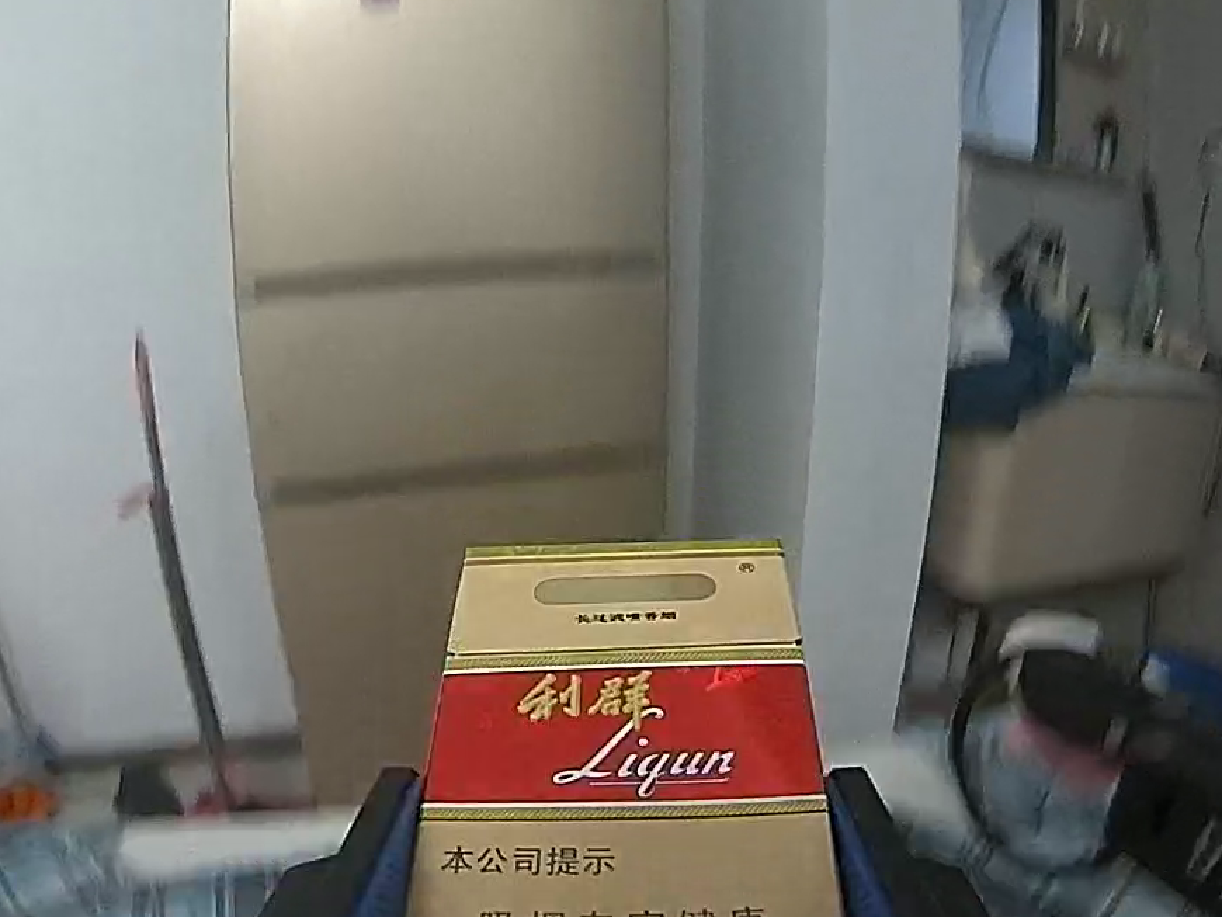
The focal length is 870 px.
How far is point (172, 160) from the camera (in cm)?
121.0
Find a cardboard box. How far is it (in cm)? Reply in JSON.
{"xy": [627, 903], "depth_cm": 9.9}
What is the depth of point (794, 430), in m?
1.316
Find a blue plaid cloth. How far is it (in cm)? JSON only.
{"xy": [3, 898], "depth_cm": 31.4}
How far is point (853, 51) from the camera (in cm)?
105.0
